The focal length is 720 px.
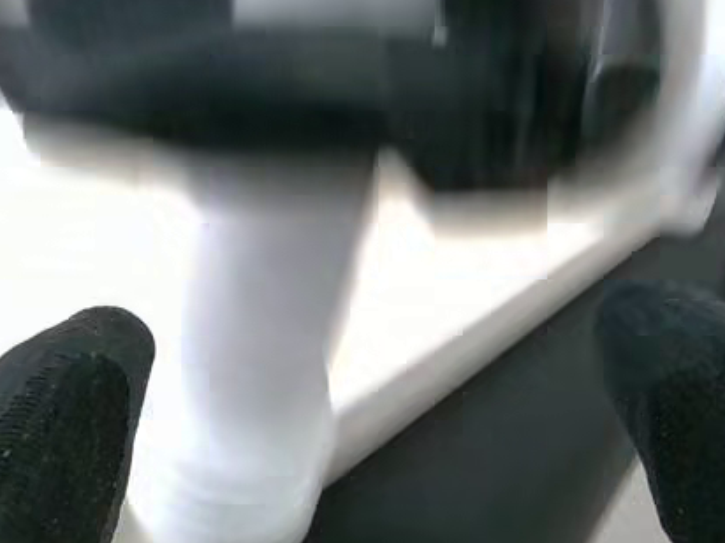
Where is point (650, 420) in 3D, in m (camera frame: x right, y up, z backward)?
(0.035, -0.018, -0.089)

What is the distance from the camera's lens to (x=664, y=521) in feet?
0.288

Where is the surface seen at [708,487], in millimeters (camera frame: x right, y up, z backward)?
(37, -23, -78)

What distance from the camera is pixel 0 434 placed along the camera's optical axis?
0.213 feet

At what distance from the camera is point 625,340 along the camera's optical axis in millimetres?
95

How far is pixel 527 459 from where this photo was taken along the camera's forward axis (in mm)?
306

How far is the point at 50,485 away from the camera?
0.067m

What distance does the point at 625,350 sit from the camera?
94 mm

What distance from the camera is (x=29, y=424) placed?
0.221 feet

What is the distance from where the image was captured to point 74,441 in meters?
0.073

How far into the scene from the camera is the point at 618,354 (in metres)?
0.095

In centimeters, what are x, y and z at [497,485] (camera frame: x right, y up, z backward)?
(5.3, -8.5, -28.9)
